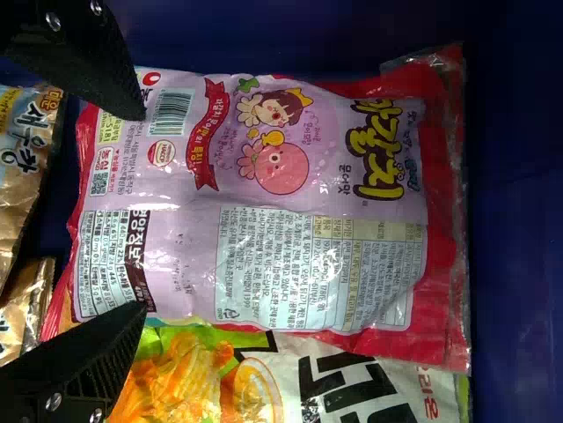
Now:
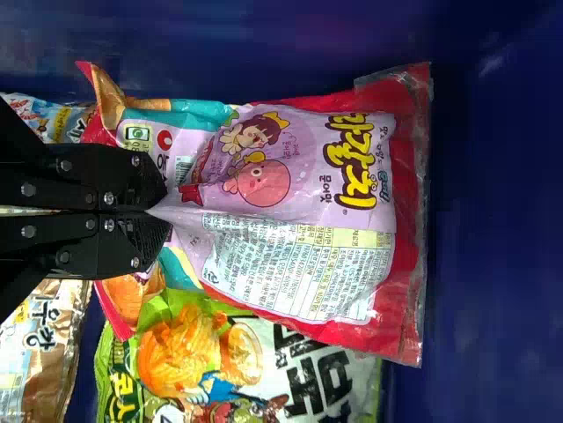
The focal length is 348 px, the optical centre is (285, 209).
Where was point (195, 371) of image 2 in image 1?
out of view
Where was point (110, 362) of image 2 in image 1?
hidden
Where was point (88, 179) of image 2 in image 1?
out of view
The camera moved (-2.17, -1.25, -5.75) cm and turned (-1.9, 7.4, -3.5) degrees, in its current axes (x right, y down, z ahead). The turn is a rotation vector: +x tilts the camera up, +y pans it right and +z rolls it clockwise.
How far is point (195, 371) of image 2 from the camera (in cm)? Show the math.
Match in image 1: out of view, so can't triangulate
Depth by eye ≈ 22.7 cm
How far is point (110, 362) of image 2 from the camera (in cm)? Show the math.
Match in image 1: hidden, so can't triangulate
Depth by eye ≈ 23.5 cm
